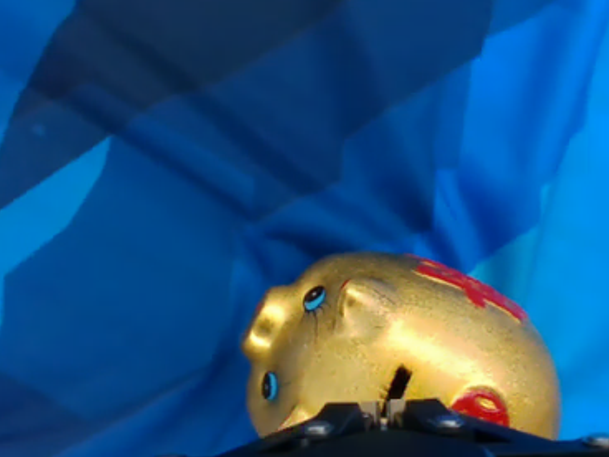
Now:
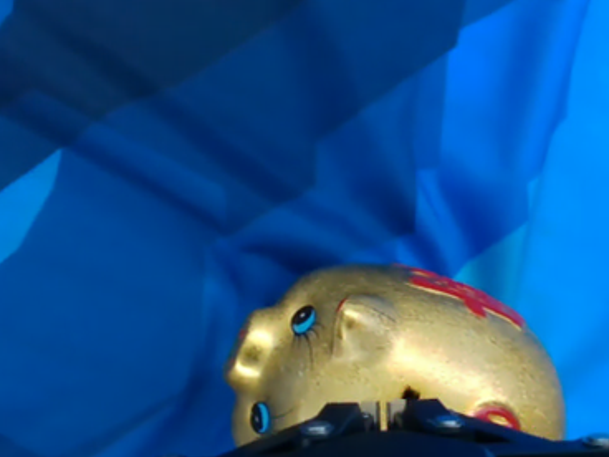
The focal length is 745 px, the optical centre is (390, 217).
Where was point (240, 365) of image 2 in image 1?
[254, 335]
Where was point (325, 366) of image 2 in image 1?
[327, 341]
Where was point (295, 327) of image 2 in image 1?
[306, 304]
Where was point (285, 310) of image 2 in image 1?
[299, 288]
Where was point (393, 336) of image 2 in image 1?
[391, 318]
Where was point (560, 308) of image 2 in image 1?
[570, 309]
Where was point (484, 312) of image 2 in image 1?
[483, 303]
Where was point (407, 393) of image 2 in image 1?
[400, 371]
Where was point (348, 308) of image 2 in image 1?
[350, 288]
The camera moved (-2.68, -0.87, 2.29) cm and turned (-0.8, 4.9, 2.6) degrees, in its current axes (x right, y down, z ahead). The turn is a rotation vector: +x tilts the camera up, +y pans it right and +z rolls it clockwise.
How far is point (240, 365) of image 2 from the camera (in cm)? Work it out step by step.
Match in image 1: (254, 335)
Lens distortion: small
Without the rotation = (254, 335) rotated by (0.8, -4.9, -2.6) degrees = (193, 334)
Shift in x = 193 - 240 = -47 px
Pixels from centre = 193 - 390 = -197 px
Depth = (focal length * move right - pixels from centre * move ahead) / shift = (745 * (-2.68) - (-197) * 2.29) / (-47) = (-1996.6 - (-451.13)) / (-47) = -1545.47 / (-47) = 32.9 cm
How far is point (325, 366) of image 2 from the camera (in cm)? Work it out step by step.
Match in image 1: (327, 341)
Lens distortion: small
Without the rotation = (327, 341) rotated by (0.8, -4.9, -2.6) degrees = (268, 336)
Shift in x = 268 - 325 = -57 px
Pixels from centre = 268 - 390 = -122 px
Depth = (focal length * move right - pixels from centre * move ahead) / shift = (745 * (-2.68) - (-122) * 2.29) / (-57) = (-1996.6 - (-279.38)) / (-57) = -1717.22 / (-57) = 30.1 cm
